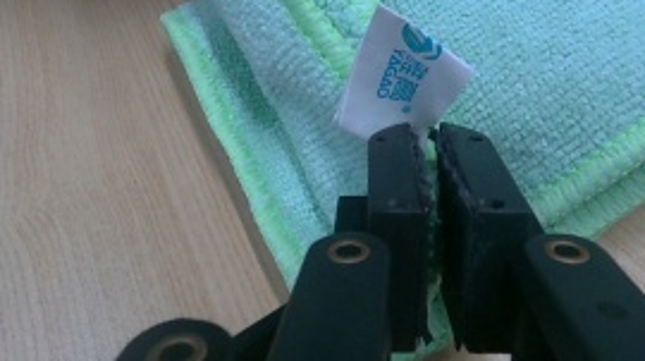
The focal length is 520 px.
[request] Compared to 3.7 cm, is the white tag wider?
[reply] no
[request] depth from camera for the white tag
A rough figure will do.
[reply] Somewhere near 9 cm.
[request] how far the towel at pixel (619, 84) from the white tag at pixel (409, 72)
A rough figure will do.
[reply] Around 5 cm, point to point.
